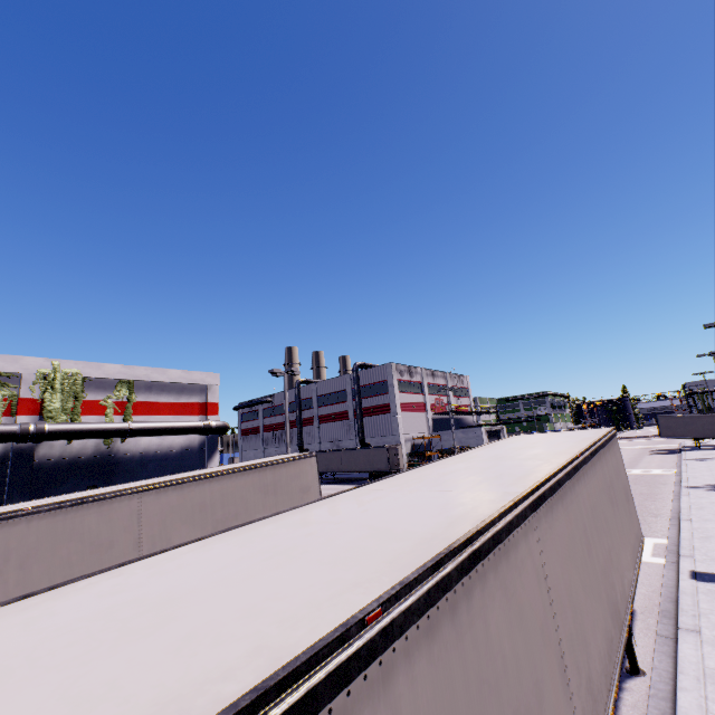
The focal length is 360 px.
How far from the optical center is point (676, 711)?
17.1 ft

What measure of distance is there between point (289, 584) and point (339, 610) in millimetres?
559

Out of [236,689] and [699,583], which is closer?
[236,689]

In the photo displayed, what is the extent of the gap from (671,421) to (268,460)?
50.4m

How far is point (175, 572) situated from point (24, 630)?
908 mm

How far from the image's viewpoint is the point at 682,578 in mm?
9359

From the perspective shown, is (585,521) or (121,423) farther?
(121,423)

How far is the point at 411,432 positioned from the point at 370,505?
47.8m

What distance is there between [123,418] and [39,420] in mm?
4261

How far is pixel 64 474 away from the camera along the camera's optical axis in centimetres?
2123

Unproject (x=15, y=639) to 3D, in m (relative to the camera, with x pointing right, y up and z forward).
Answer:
(-2.03, -1.67, 2.12)

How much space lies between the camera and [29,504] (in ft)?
34.4

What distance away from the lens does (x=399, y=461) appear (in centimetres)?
3975

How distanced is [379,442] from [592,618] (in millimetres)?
46704

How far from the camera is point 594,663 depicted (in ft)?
14.0

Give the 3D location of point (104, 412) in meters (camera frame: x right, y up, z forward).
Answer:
(-16.57, -3.62, 23.41)

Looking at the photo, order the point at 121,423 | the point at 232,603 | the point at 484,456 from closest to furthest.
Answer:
the point at 232,603, the point at 484,456, the point at 121,423

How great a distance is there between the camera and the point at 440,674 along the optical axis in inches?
85.4

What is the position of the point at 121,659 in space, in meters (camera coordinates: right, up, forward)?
(-1.16, -1.48, 1.75)

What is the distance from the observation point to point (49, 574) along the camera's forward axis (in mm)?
9555

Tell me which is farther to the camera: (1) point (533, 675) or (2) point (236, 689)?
(1) point (533, 675)

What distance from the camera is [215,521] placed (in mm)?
13031

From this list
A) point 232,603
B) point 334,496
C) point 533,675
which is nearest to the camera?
point 232,603
